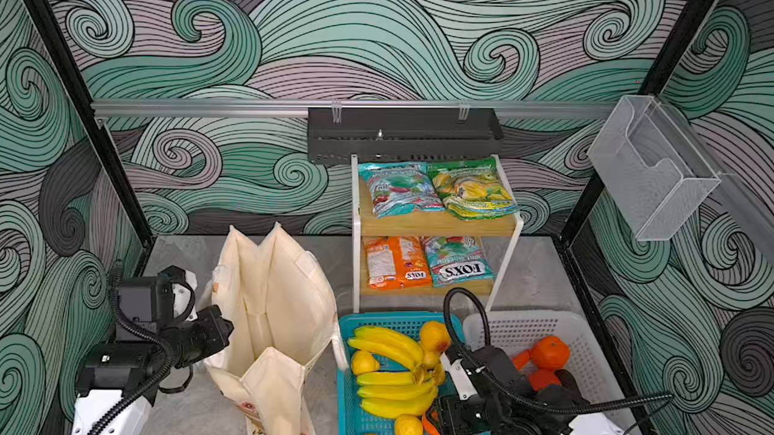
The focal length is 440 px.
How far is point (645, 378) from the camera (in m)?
0.979
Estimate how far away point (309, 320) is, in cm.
83.7
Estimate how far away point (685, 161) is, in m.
0.821
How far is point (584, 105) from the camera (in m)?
0.977
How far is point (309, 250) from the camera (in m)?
0.818
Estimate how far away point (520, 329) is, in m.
0.962
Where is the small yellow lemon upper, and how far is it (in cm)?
(362, 362), 93.9 cm
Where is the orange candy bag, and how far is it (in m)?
(392, 262), 0.933 m
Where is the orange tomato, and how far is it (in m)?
(550, 353), 0.933 m
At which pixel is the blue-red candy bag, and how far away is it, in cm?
(393, 189), 79.3 cm
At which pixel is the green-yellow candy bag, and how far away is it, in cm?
(470, 190), 79.2 cm
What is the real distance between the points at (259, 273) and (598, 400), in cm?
71.0
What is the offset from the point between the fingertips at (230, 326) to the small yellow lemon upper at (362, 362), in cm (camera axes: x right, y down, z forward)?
23.6, 10.0, 18.6
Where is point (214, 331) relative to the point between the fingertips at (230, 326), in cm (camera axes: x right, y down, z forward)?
0.2, -0.5, -10.8
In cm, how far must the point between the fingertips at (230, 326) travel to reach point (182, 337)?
15.0
